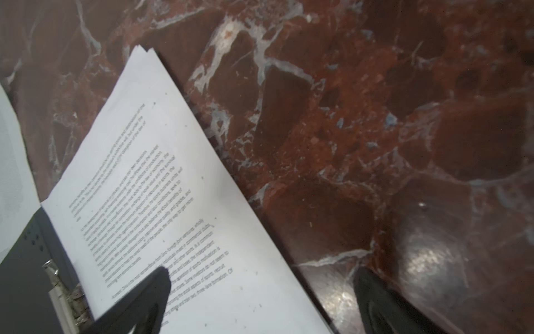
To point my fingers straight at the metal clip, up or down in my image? It's down.
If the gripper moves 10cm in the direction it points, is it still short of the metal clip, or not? No
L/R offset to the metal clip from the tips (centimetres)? 20.5cm left.
